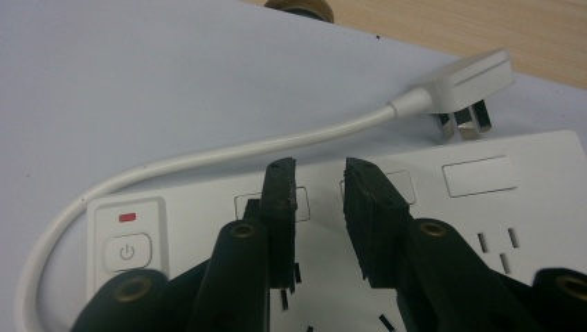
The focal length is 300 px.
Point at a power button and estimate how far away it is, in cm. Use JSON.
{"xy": [126, 252], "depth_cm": 11.7}
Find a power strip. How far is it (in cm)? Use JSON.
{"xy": [485, 180], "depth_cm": 12.4}
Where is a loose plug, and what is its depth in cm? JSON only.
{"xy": [470, 76], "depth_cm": 12.3}
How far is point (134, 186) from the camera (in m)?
0.15
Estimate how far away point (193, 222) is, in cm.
12.1
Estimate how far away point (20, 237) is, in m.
0.14
